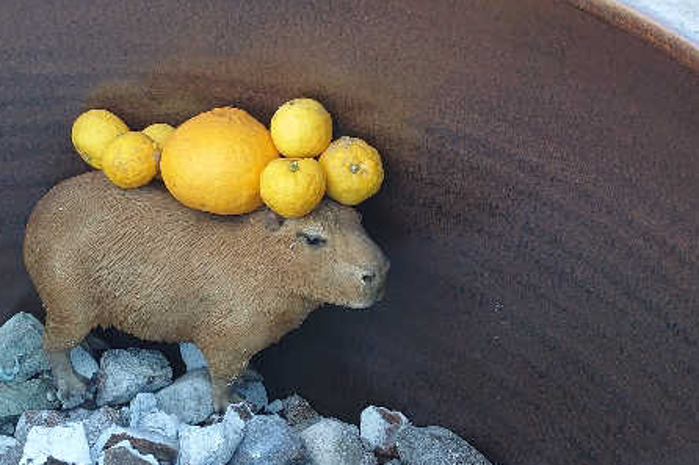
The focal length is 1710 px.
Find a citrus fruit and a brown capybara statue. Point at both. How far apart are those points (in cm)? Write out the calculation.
Citrus fruit: pixel (218, 162), depth ≈ 91.9 cm
Brown capybara statue: pixel (188, 273), depth ≈ 96.3 cm
Offset in the image plane ≈ 6.3 cm
Depth offset = 96.3 − 91.9 = 4.4 cm
Straight-line distance = √(offset in the image plane² + depth offset²) = √(6.3² + 4.4²) = 7.7 cm
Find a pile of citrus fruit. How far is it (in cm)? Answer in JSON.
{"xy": [237, 158], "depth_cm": 92.0}
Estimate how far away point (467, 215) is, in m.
0.920
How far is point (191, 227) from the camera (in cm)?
96.0
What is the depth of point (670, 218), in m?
0.833
